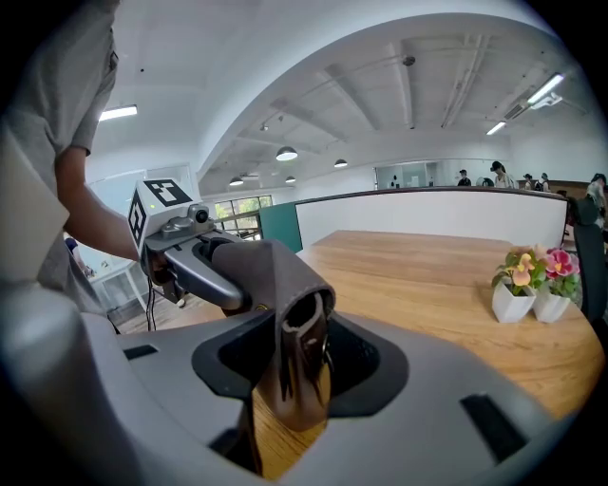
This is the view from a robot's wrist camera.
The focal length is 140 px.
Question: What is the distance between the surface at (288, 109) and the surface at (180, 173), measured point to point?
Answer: 10.0ft

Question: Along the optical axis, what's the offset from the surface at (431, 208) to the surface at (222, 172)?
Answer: 14.1ft

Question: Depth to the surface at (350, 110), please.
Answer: 11.0ft

